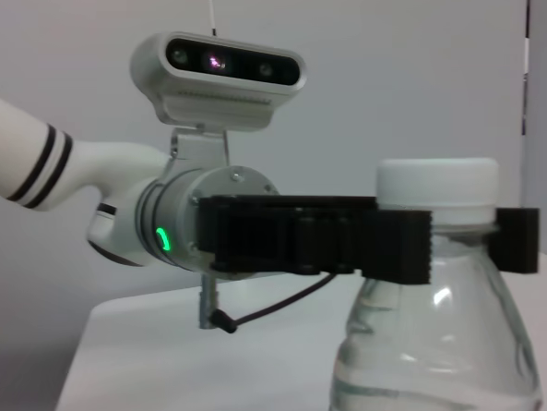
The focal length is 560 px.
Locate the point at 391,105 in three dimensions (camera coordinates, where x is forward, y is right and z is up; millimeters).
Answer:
(744, 157, 132)

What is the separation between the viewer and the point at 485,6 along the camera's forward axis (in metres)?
0.721

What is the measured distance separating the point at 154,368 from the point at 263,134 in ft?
1.083

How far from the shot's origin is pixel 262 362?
54.6 centimetres

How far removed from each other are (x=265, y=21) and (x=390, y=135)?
222 mm

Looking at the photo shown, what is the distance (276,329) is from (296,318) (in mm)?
34

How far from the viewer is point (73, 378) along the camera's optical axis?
546mm

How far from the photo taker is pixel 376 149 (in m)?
0.758

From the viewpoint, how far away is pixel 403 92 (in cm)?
74.1

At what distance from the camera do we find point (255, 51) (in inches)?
11.25

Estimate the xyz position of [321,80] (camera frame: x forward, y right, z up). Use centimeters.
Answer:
(72.4, 6.2, 16.1)

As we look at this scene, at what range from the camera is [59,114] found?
0.689 metres

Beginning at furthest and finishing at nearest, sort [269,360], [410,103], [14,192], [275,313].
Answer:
[410,103] > [275,313] > [269,360] > [14,192]

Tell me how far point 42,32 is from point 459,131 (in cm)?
54.2

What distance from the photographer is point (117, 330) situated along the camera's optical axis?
0.641 metres

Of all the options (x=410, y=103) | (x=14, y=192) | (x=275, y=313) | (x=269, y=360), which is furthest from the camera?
(x=410, y=103)

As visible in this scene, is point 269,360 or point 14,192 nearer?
point 14,192

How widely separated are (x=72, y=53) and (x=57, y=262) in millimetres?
264

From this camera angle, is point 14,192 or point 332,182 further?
point 332,182

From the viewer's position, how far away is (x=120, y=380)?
53.5 cm

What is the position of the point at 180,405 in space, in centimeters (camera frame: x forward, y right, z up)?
(48.6, -8.1, -17.4)

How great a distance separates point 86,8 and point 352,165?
1.257ft
